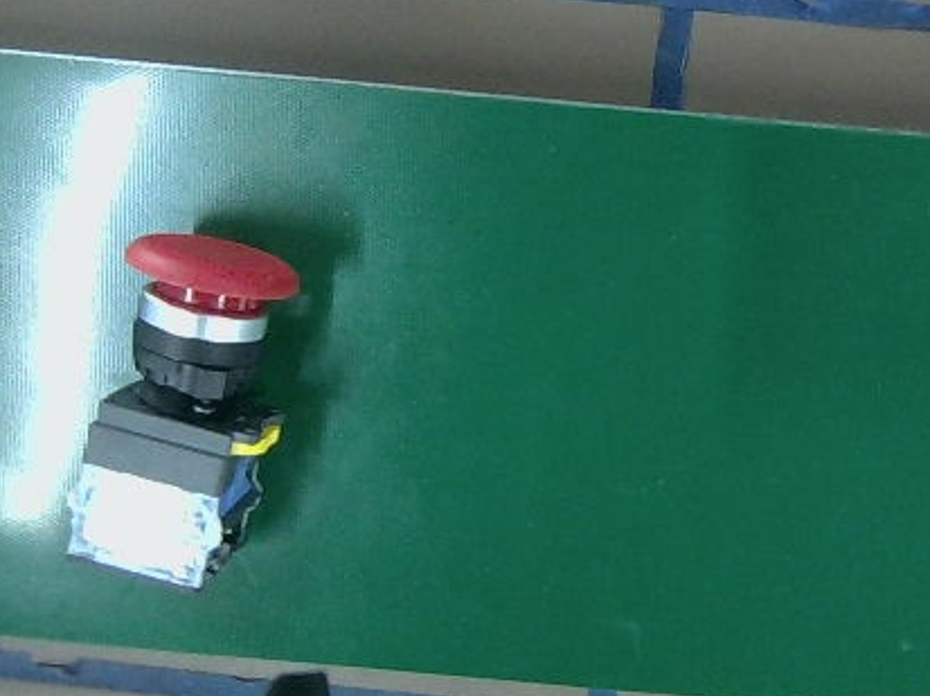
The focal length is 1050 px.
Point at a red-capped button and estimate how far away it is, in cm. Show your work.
Position in the image: (203, 271)
Edges: (127, 255), (296, 294)
Size in pixels = √((296 − 127)² + (294 − 255)²) = 173 px
Actual size ≈ 3.8 cm
Distance = focal length × actual size ÷ size in pixels = 1050 × 3.8 ÷ 173 = 23.1 cm
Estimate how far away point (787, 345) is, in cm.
25.9
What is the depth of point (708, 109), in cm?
32.3
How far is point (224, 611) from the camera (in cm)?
26.8
